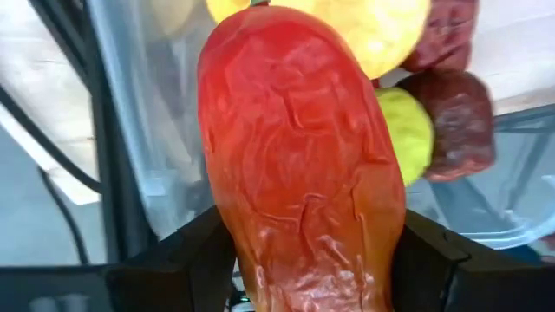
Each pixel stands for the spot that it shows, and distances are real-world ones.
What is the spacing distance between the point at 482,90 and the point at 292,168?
0.18 metres

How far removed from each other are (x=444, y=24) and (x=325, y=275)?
17.3 centimetres

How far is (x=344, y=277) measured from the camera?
7.3 centimetres

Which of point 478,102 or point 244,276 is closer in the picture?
point 244,276

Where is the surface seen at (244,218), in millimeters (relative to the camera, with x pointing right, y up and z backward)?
(-9, -16, -74)

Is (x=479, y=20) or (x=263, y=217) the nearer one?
(x=263, y=217)

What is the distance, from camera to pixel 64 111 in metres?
0.25

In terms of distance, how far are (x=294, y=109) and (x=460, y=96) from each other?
0.527 feet

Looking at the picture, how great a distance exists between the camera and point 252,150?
0.07 metres

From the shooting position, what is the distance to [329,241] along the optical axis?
0.237ft

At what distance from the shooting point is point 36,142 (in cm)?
26.8

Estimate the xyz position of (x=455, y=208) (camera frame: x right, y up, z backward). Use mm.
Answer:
(144, -40, -228)

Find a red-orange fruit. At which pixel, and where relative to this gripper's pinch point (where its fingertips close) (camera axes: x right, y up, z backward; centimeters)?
(298, 173), offset (-0.5, 1.5, 3.8)

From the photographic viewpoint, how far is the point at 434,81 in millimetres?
188

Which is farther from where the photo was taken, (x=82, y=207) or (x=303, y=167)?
(x=82, y=207)

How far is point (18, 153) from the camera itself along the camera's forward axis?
0.906 feet

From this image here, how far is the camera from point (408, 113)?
0.17 meters
